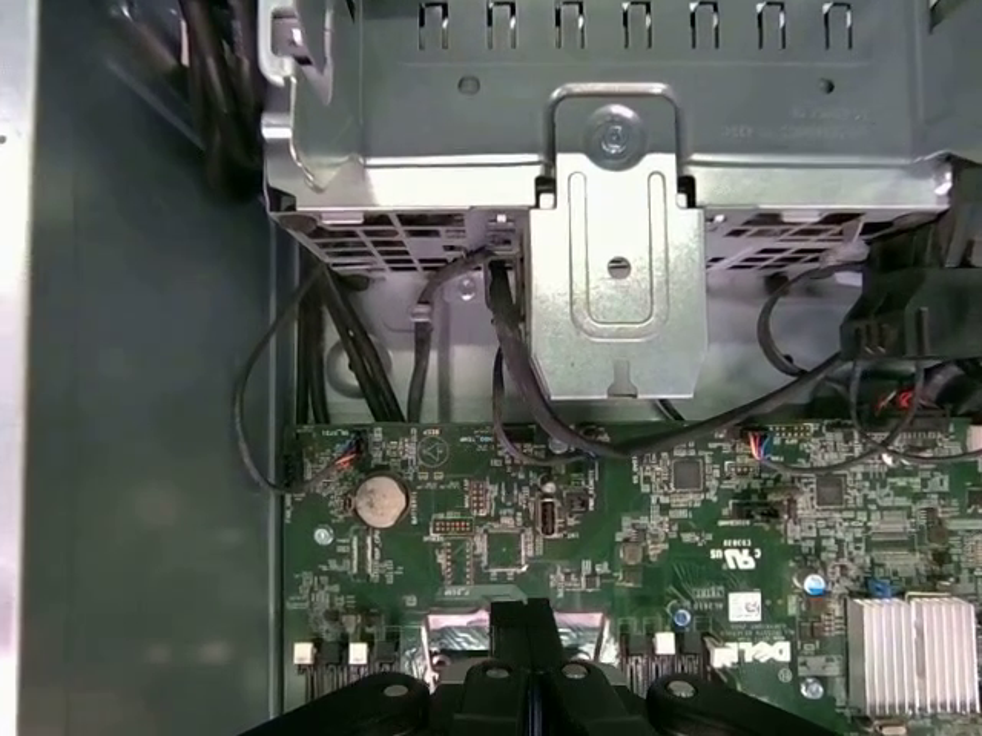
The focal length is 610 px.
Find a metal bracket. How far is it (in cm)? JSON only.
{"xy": [616, 244], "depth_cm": 16.6}
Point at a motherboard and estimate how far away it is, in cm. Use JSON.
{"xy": [820, 594], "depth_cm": 24.2}
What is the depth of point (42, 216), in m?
0.101
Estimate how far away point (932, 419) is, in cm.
24.0
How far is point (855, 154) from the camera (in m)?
0.168
